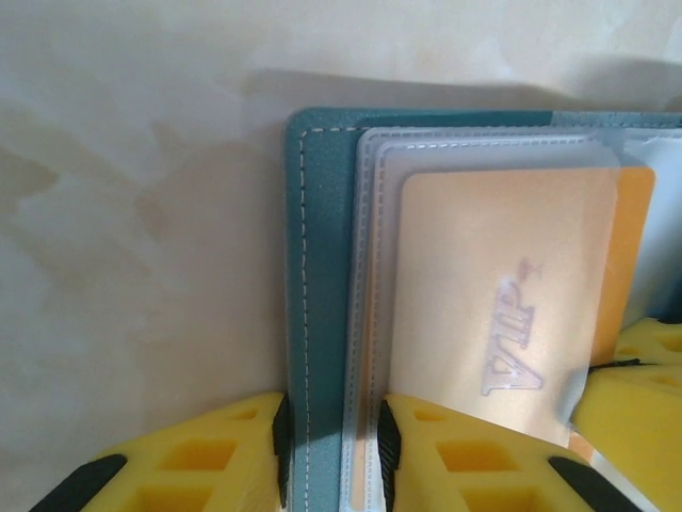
Query: Is the teal wallet @ (x=321, y=268) at less than 40 millimeters from the camera?
Result: no
Query: Could you work out the distance between pixel (x=303, y=365) and the orange card @ (x=501, y=309)? Give it in mm. Tell me briefly.
Result: The vector from pixel (x=303, y=365) to the orange card @ (x=501, y=309) has a length of 43 millimeters.
Query: how about the orange card @ (x=501, y=309), is it farther than 200 millimeters from the camera
Result: no
Query: Could you estimate how much farther pixel (x=361, y=444) is from the camera than pixel (x=182, y=99)? Give it in mm. Tell me briefly.
Result: The distance from the camera to pixel (x=361, y=444) exceeds that to pixel (x=182, y=99) by 25 millimeters.
Query: How far from pixel (x=189, y=82) is the teal wallet @ (x=321, y=268)? Give it in mm. Tell me briefly.
Result: The distance from the teal wallet @ (x=321, y=268) to pixel (x=189, y=82) is 38 millimeters.
Query: How far into the scene is pixel (x=189, y=82), counting from the camera? Give it in mm. Tell me briefly.
Result: Pixel (x=189, y=82) appears at a camera distance of 67 millimeters.
